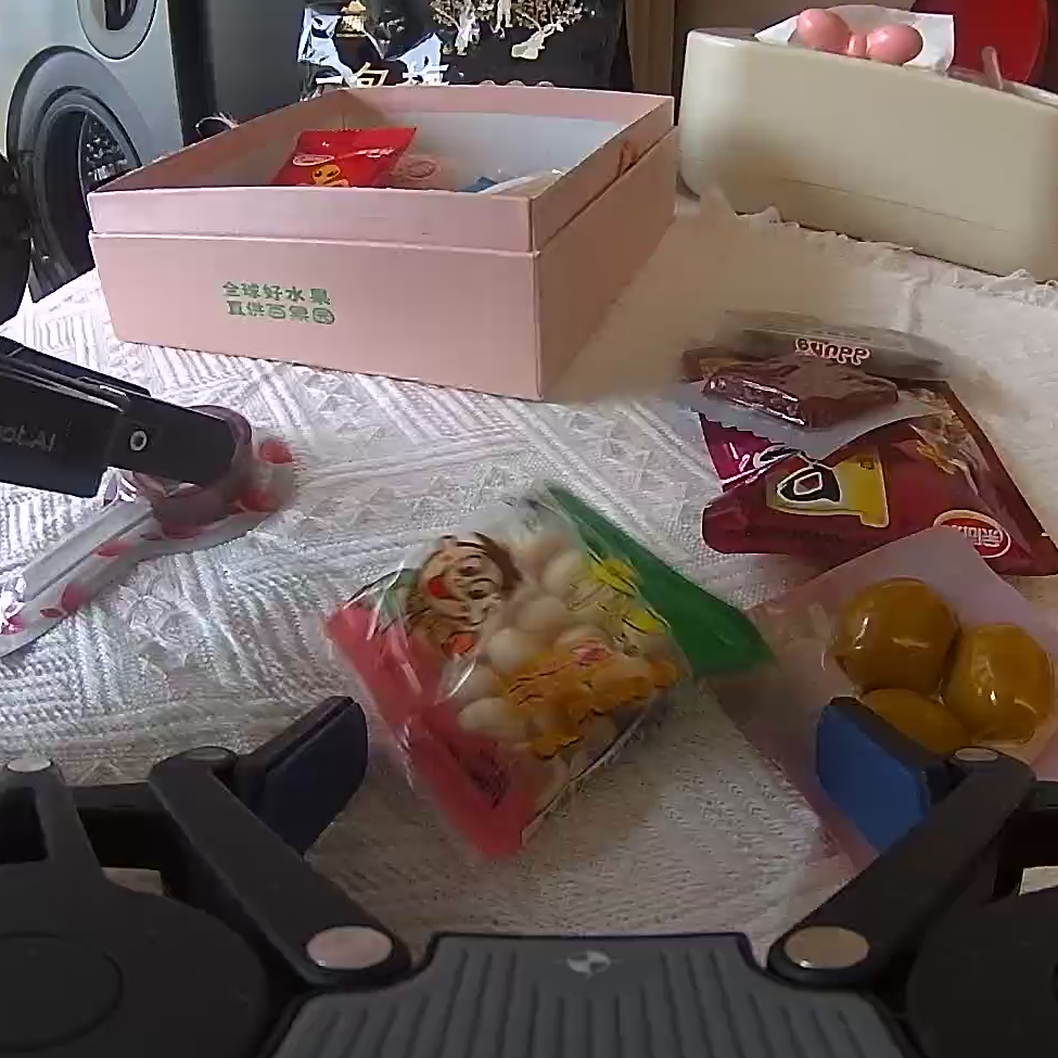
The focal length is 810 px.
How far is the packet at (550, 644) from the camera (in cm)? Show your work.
Real size ≈ 5.8 cm
Opposite edges: (398, 746), (639, 586)
Apparent size = sqrt((639 - 398)^2 + (746 - 586)^2) = 289 px
Depth = focal length * real size / apparent size = 810 * 5.8 / 289 = 16.3 cm
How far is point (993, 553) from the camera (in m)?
0.186
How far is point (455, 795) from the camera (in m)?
0.138
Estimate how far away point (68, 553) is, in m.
0.191
